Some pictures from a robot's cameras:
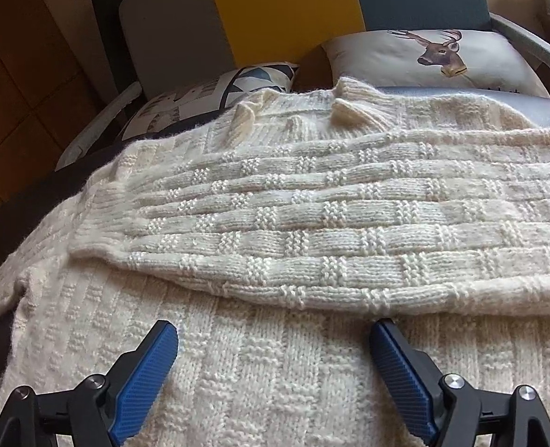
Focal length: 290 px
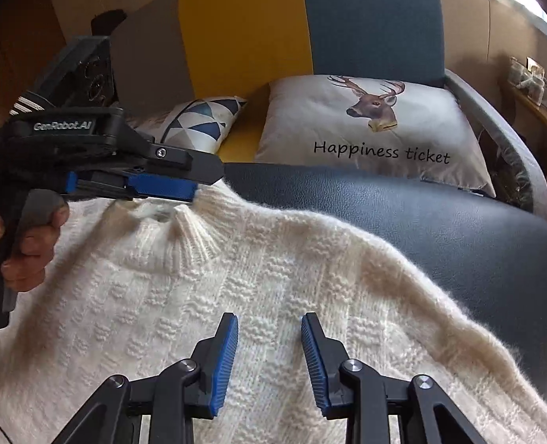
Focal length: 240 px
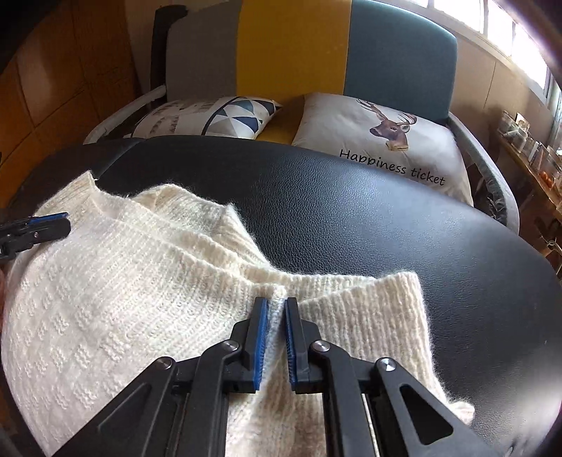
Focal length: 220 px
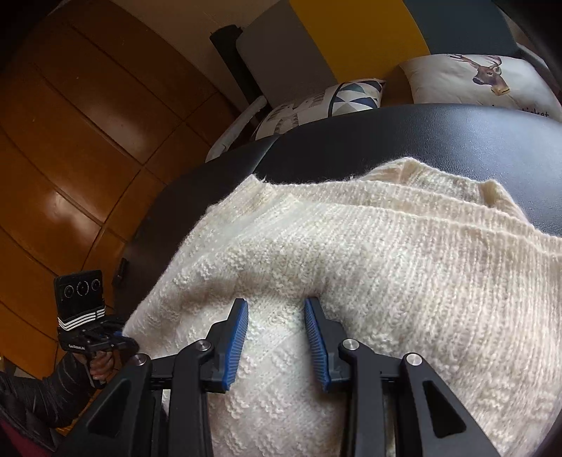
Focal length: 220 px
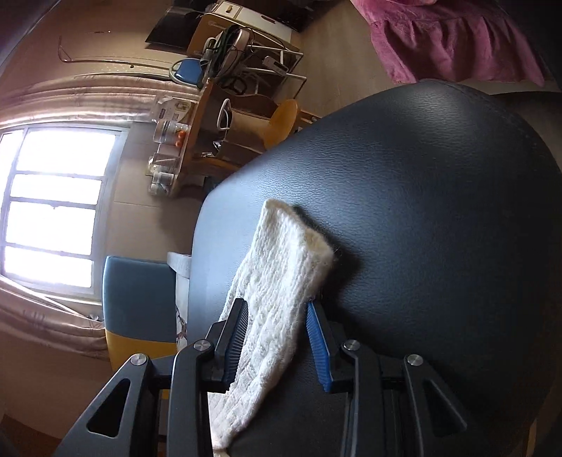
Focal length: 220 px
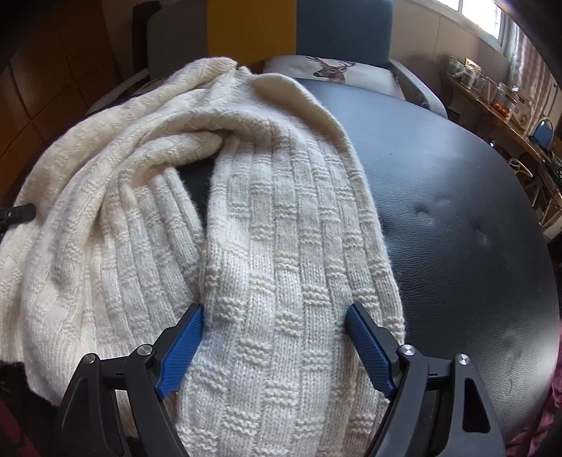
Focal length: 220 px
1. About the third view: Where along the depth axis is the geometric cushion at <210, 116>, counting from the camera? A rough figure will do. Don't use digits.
fifty centimetres
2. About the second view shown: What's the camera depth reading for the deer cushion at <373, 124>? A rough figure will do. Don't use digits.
forty-two centimetres
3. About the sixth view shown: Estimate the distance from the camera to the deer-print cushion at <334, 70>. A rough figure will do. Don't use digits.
forty-nine centimetres
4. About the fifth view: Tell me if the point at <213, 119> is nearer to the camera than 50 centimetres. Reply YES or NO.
NO
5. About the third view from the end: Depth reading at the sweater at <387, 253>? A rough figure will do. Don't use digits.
ten centimetres
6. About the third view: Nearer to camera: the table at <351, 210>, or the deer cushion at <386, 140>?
the table
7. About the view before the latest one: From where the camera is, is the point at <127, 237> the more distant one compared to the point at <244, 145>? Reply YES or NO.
YES
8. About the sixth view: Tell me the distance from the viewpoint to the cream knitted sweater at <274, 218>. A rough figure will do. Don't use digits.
fourteen centimetres
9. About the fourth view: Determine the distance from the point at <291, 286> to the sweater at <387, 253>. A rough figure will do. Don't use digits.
six centimetres
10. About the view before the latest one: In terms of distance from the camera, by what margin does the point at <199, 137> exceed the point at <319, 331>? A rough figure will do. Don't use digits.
seventy-six centimetres
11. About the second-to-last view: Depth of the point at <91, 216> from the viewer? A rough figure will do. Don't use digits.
ninety-six centimetres
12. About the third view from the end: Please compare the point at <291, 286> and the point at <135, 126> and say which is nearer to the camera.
the point at <291, 286>
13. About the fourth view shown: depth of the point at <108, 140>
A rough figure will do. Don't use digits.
eighty centimetres
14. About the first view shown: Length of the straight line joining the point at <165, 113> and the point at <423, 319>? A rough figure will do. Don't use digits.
seventy centimetres
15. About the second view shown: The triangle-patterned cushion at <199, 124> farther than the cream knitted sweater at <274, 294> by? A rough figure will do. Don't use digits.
forty centimetres
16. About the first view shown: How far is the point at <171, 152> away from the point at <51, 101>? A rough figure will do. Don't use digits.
one hundred twenty-seven centimetres
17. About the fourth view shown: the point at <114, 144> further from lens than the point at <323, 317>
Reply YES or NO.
YES
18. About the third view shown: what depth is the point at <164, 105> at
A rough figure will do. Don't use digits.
sixty centimetres
